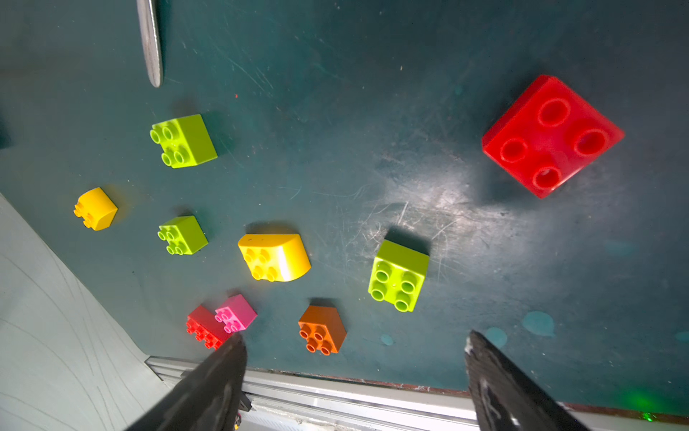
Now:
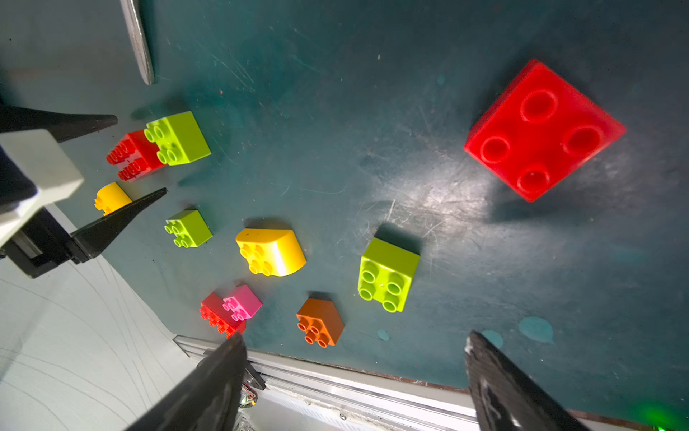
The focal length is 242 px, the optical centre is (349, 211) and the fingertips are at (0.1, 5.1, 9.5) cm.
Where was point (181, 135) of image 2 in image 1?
[190, 137]
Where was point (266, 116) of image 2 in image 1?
[282, 120]
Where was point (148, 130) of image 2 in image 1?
[154, 131]
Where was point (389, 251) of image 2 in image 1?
[401, 252]
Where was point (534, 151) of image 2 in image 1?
[548, 152]
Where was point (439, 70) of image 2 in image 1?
[457, 82]
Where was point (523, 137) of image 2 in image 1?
[538, 139]
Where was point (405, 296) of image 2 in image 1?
[417, 295]
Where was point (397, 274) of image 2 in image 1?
[410, 273]
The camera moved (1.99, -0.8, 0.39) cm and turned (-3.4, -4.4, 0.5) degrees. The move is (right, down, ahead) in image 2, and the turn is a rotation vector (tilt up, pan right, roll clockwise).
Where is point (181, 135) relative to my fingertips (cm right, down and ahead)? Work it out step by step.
Match in image 1: (190, 137)
Lens distortion: small
Without the rotation = (190, 137) rotated by (3.4, 4.4, -0.5) degrees = (212, 126)
Shift in x = 212 − 181 = 31 px
Pixels from centre = 212 − 349 = -137 px
Depth = (focal length × move right − pixels from centre × move ahead) / shift = (242 × 1.99 − (-137) × 0.39) / 31 = (481.58 − (-53.43)) / 31 = 535.01 / 31 = 17.3 cm
Right of the camera ≈ -12.0 cm
Down from the camera ≈ -5.1 cm
From the fingertips = (right, down, depth) − fingertips = (-12.0, -5.1, 17.3) − (0.1, 5.1, 9.5) = (-12.1, -10.2, 7.8) cm
Between the fingers? no
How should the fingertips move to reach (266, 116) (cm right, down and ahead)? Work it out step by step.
Match in image 1: (282, 120)
Lens distortion: small
Without the rotation = (282, 120) rotated by (3.4, 4.4, -0.5) degrees = (299, 106)
Shift in x = 299 − 266 = 33 px
Pixels from centre = 299 − 349 = -50 px
Depth = (focal length × move right − pixels from centre × move ahead) / shift = (242 × 1.99 − (-50) × 0.39) / 33 = (481.58 − (-19.5)) / 33 = 501.08 / 33 = 15.2 cm
Right of the camera ≈ -5.2 cm
Down from the camera ≈ -5.6 cm
From the fingertips = (right, down, depth) − fingertips = (-5.2, -5.6, 15.2) − (0.1, 5.1, 9.5) = (-5.3, -10.7, 5.7) cm
Between the fingers? no
